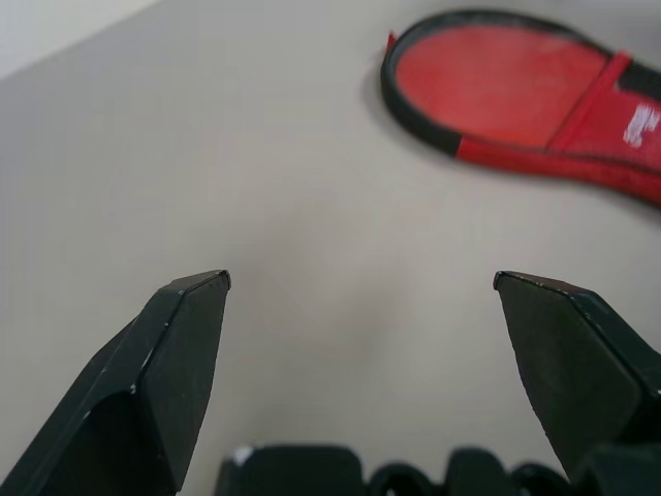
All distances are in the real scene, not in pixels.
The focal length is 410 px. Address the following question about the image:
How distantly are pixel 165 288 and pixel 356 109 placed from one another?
0.835 ft

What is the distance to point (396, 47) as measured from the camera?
330 millimetres

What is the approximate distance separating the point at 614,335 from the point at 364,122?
0.817ft

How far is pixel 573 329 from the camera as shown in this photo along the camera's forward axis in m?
0.072

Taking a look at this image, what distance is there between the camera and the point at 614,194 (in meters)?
0.244

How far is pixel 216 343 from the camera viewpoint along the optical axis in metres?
0.093

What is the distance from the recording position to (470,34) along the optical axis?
0.340 metres

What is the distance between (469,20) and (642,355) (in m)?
0.371

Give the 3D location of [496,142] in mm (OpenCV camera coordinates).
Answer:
(106, -69, 259)

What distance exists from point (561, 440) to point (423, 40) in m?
0.337

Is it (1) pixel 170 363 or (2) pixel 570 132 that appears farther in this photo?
(2) pixel 570 132

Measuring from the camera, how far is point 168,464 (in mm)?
64

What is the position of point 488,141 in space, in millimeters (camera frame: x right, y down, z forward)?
(101, -70, 258)

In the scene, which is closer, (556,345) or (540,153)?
(556,345)

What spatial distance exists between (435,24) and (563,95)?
0.129m

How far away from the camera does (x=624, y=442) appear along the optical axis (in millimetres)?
61

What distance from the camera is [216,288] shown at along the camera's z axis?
93 millimetres

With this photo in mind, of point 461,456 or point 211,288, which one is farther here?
point 211,288

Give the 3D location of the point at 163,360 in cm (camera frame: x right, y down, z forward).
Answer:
(-2.6, 1.7, 6.4)

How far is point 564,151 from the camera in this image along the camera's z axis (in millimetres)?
254

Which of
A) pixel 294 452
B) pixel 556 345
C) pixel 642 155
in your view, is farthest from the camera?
pixel 642 155

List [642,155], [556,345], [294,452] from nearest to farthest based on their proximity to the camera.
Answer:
1. [294,452]
2. [556,345]
3. [642,155]
